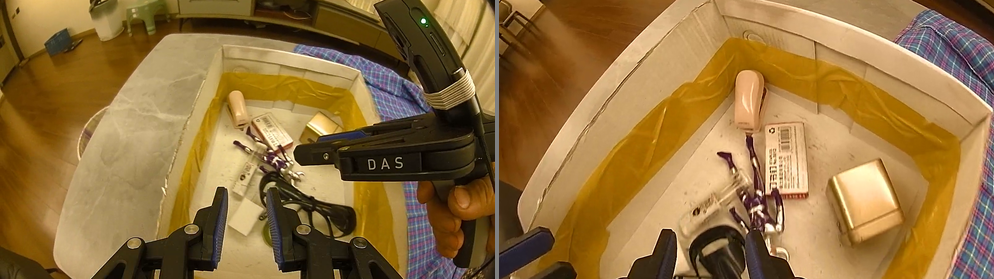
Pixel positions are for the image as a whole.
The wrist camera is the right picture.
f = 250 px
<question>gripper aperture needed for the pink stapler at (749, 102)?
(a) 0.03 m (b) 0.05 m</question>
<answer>a</answer>
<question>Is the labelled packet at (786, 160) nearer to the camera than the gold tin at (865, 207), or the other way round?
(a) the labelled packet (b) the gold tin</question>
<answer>b</answer>
